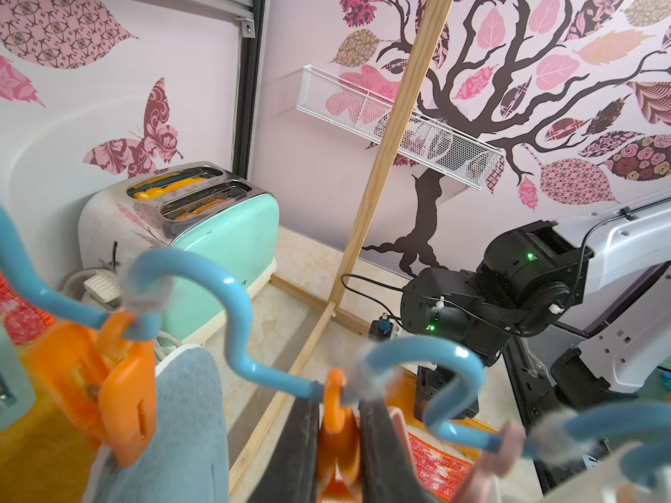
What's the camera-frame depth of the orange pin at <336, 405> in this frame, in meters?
~0.080 m

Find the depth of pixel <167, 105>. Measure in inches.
~19.2 in

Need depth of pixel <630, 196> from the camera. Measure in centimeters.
~59.3 cm

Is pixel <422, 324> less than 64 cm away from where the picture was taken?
Yes

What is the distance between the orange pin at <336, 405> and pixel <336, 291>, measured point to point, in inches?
~17.6 in

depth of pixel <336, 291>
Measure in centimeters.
~52.7 cm

